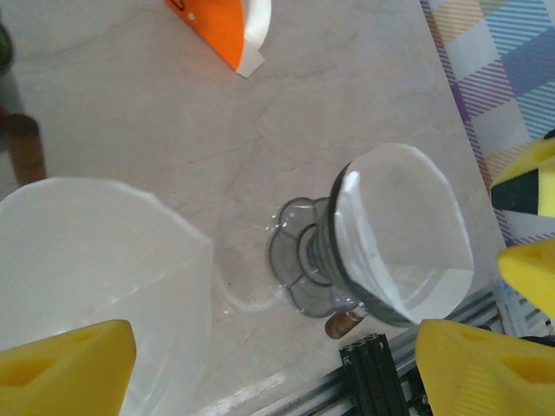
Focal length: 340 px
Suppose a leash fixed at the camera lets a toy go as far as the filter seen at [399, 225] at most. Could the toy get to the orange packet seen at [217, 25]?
No.

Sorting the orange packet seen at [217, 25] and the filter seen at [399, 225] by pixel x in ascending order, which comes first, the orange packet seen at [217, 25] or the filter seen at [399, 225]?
The orange packet.

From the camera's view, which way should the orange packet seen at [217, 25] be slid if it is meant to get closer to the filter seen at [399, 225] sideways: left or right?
Right.

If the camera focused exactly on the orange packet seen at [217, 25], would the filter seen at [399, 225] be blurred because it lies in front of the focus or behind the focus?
In front of the focus.

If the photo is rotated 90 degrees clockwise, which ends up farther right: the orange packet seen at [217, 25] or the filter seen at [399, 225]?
The orange packet.

